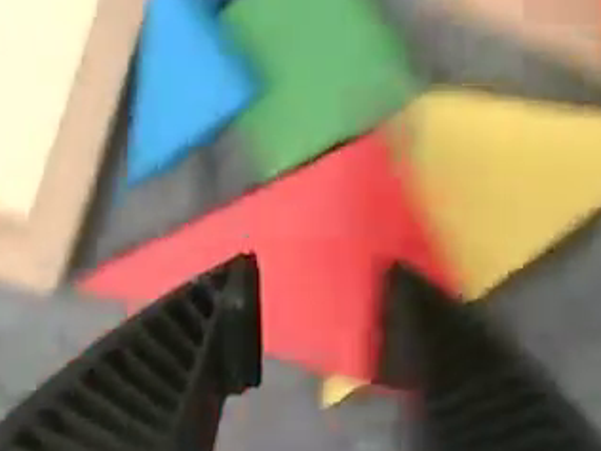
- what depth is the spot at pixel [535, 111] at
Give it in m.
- 0.18 meters
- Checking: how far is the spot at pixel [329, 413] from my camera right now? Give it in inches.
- 7 inches
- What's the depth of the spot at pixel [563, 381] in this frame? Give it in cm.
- 19 centimeters
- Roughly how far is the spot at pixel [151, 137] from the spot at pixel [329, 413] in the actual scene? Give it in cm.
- 7 centimeters
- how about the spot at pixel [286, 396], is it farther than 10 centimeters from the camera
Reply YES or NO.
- YES
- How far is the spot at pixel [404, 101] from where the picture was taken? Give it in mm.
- 172 millimeters
